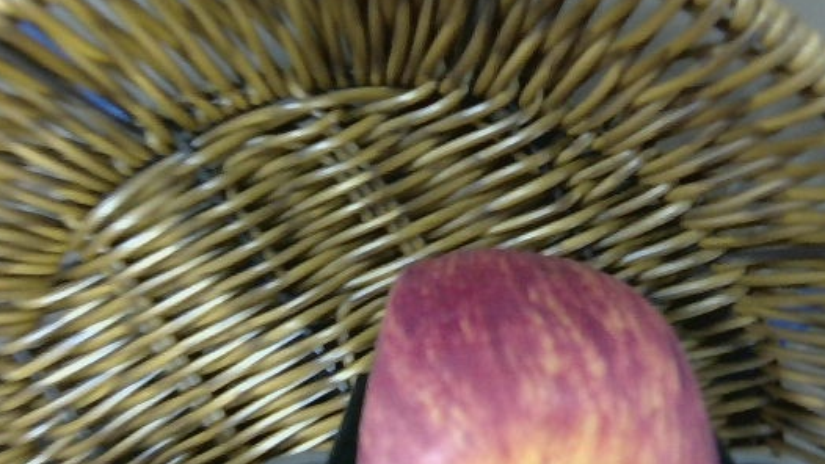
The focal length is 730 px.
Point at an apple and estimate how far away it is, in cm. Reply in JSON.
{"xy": [537, 420], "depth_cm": 11.3}
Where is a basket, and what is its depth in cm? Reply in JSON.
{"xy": [243, 99], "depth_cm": 17.8}
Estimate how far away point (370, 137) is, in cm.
18.1
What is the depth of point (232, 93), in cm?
17.6
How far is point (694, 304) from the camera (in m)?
0.183
